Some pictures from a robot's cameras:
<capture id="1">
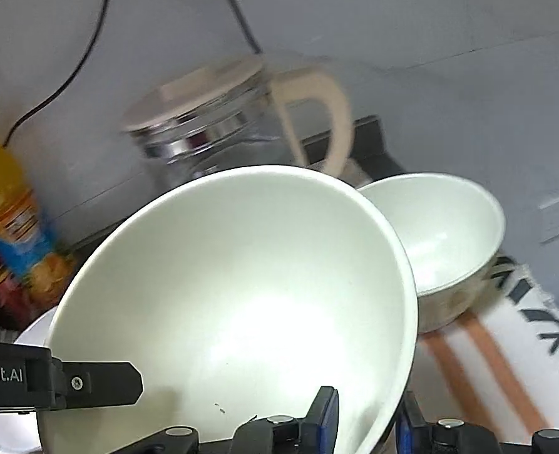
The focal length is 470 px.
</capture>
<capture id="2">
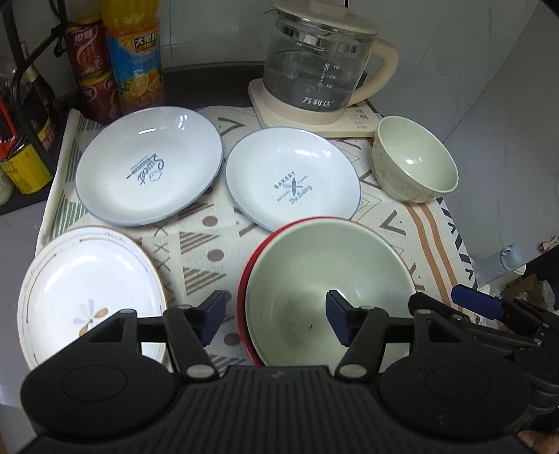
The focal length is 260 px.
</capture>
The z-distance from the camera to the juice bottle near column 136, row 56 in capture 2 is 257 mm.
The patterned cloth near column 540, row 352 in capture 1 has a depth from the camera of 292 mm.
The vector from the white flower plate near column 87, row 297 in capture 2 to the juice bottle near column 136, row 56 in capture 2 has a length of 316 mm.
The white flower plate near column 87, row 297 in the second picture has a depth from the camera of 229 mm.
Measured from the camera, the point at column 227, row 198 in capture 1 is 195 mm away.
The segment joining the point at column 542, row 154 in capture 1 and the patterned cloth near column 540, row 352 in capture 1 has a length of 514 mm.
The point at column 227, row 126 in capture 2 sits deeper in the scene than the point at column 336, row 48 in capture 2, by 110 mm.
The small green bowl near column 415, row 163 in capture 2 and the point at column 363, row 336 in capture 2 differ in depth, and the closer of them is the point at column 363, row 336 in capture 2.
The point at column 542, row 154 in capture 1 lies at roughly 686 mm from the camera.
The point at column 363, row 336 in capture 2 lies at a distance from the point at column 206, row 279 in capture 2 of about 219 mm.
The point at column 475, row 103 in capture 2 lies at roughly 640 mm from the camera.
